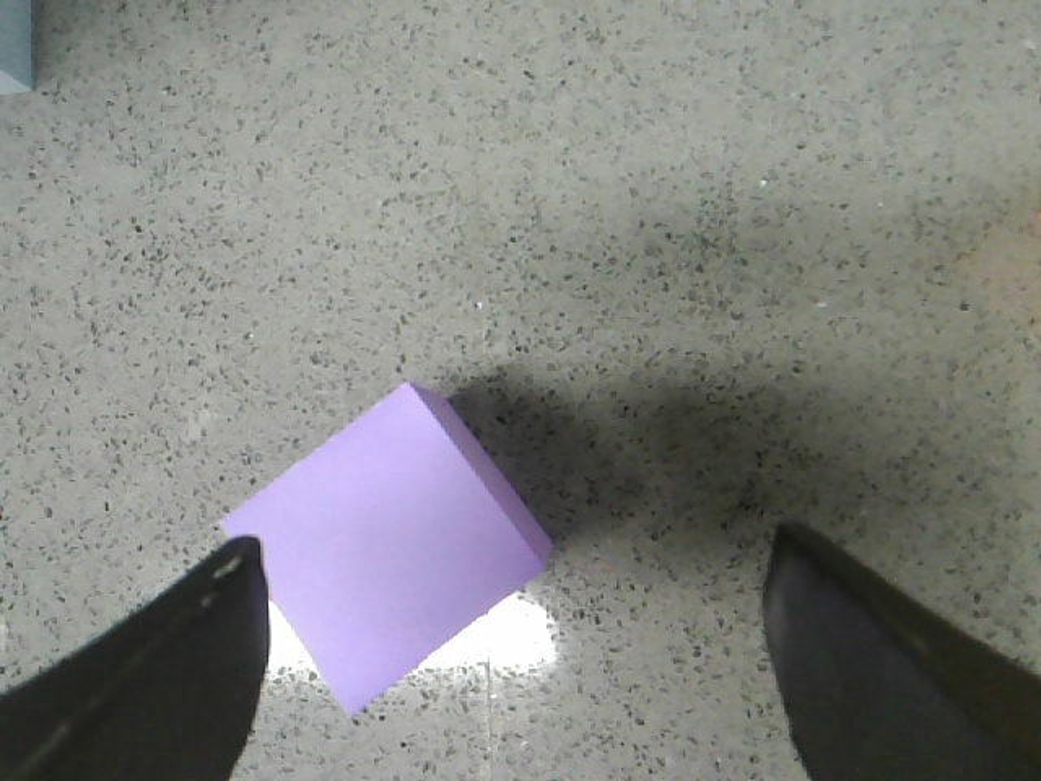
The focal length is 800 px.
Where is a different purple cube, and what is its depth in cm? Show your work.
Pixel: (386, 541)
Opposite edges: (316, 449), (456, 635)
Span in pixels = √((456 − 316)² + (635 − 449)²) = 233 px
Physical span ≈ 5.8 cm
Distance from the camera = focal length × physical span / span in pixels = 800 × 5.8 / 233 = 19.9 cm
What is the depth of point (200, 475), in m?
0.268
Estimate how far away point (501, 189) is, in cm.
27.1
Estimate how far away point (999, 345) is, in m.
0.252
